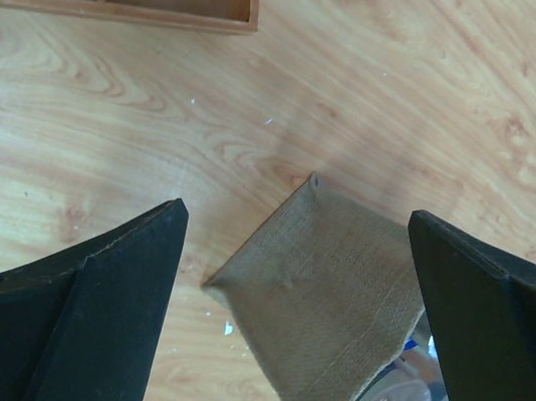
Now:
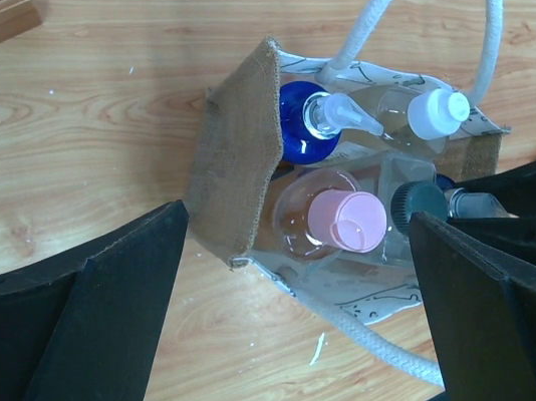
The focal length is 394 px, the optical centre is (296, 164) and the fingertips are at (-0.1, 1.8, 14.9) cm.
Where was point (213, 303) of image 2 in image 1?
[188, 361]
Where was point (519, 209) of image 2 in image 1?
out of view
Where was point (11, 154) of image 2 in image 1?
[117, 138]
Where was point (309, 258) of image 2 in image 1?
out of view
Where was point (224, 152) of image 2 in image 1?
[303, 256]
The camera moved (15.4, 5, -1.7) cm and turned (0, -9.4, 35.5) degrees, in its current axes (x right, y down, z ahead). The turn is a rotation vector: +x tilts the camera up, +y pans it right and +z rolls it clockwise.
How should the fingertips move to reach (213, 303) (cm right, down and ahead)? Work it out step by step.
Match in image 1: (188, 361)
Lens distortion: small
Without the rotation = (188, 361) rotated by (0, 9.4, -35.5) degrees = (383, 367)
Shift in x = 383 - 213 = 170 px
Pixels from centre = 383 - 296 = 87 px
Depth = (focal length · move right - pixels from centre · move ahead) / shift = (394 · 15.4 - 87 · (-1.7)) / 170 = (6067.6 - (-147.9)) / 170 = 6215.5 / 170 = 36.6 cm
Right of the camera = (x - centre x) · depth / focal length = (213 - 296) · 36.6 / 394 = -7.7 cm
Down from the camera = (y - centre y) · depth / focal length = (303 - 164) · 36.6 / 394 = 12.9 cm
From the fingertips = (right, down, depth) - fingertips = (-7.7, 12.9, 36.6) - (-0.1, 1.8, 14.9) = (-7.6, 11.1, 21.7) cm
Would the fingertips close on that exact spot? no
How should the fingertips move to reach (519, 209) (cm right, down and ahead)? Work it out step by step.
Match in image 1: out of view, so can't triangulate
Depth ≈ 26.7 cm
Right of the camera ≈ 15.3 cm
Down from the camera ≈ 3.0 cm
From the fingertips = (right, down, depth) - fingertips = (15.3, 3.0, 26.7) - (-0.1, 1.8, 14.9) = (15.4, 1.2, 11.8) cm
Would the fingertips close on that exact spot? no
